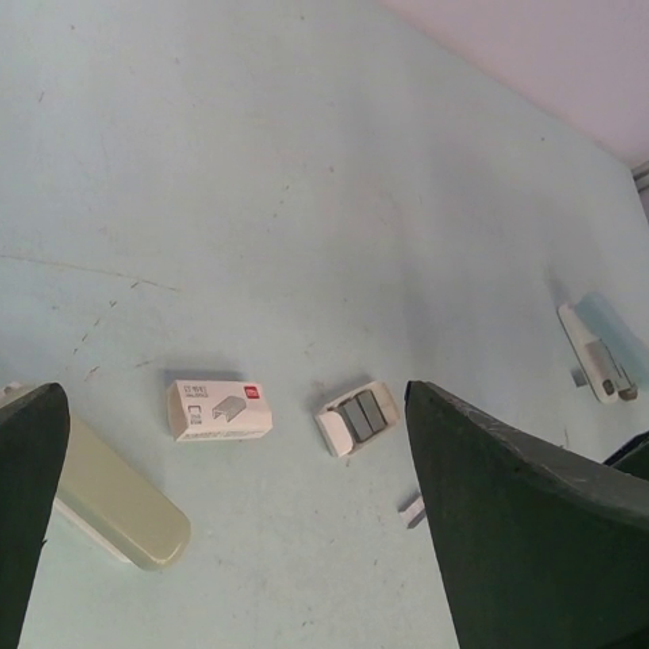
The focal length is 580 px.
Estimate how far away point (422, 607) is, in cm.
36.8
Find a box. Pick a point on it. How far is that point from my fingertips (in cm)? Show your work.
Where the fingertips would meet: pixel (236, 396), depth ~ 14.9 cm
Box: pixel (217, 409), depth ~ 31.3 cm
Forward = object depth - fingertip depth = 31.3 - 14.9 = 16.4 cm
Right of the fingertips ~ -1.2 cm
Down from the fingertips ~ 2.7 cm
Total distance = sqrt(forward**2 + right**2 + down**2) = sqrt(16.4**2 + (-1.2)**2 + 2.7**2) = 16.7 cm
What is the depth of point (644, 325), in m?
0.683
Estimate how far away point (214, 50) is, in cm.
44.3
